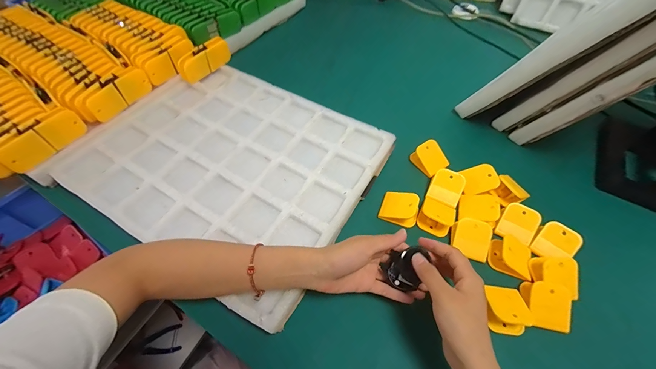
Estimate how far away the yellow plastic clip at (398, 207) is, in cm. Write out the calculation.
Endpoints: (382, 201), (417, 213)
Actual span ≈ 5.8 cm
Apparent span = √((417 - 382)² + (213 - 201)²) = 37 px
Focal length ≈ 280 px
Depth = focal length · actual span / apparent span = 280 · 5.8 / 37 = 43.9 cm
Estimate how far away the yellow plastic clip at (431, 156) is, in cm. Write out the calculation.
Endpoints: (419, 145), (437, 171)
Actual span ≈ 5.6 cm
Apparent span = √((437 - 419)² + (171 - 145)²) = 32 px
Depth = focal length · actual span / apparent span = 280 · 5.6 / 32 = 49.0 cm
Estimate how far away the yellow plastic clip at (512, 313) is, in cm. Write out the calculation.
Endpoints: (509, 288), (509, 335)
Actual span ≈ 5.9 cm
Apparent span = 335 - 288 = 47 px
Depth = focal length · actual span / apparent span = 280 · 5.9 / 47 = 35.1 cm
